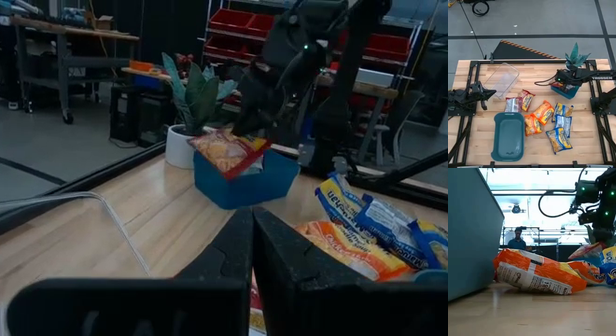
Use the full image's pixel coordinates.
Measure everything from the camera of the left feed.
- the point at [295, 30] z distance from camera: 0.43 m.
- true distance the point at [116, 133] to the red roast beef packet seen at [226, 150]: 3.44 m.
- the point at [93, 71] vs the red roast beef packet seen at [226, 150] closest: The red roast beef packet seen at [226, 150].
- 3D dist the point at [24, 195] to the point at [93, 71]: 2.68 m.
